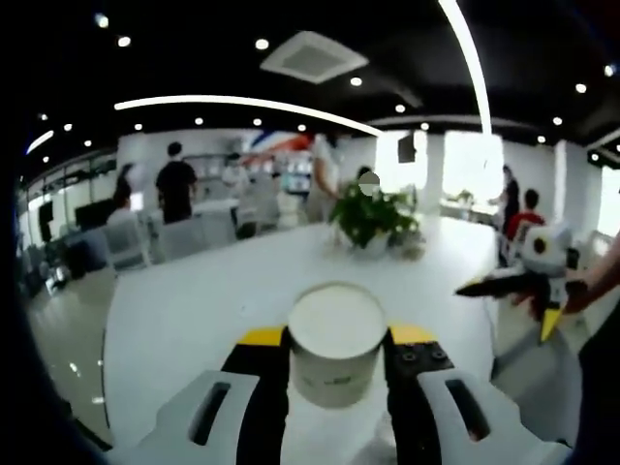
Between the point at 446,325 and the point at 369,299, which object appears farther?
the point at 446,325

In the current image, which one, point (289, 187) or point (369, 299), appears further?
point (289, 187)

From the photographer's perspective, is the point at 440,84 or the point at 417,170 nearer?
the point at 440,84

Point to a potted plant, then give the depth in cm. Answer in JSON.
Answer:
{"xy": [373, 215], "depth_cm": 79.4}

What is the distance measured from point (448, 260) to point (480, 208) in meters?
2.77

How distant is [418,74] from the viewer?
7.632 ft

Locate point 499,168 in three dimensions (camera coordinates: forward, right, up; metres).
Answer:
(3.476, 3.984, 1.679)

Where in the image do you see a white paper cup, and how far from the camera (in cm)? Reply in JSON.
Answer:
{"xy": [336, 344], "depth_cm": 8.9}

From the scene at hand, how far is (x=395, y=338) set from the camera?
8.8 centimetres

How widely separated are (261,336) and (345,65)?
2700 mm

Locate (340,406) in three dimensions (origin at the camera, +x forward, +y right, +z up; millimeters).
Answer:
(104, 6, -111)

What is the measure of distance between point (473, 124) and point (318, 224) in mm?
5058

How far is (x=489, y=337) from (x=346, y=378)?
0.51m

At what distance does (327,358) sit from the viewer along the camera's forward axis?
8.4 centimetres

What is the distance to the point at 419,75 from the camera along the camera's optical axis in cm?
235.8

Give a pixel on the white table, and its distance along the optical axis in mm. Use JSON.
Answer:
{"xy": [194, 300], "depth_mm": 525}

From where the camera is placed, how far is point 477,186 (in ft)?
13.08

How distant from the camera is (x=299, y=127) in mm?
5285

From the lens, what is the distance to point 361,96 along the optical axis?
3.53 metres

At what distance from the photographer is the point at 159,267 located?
0.71 meters
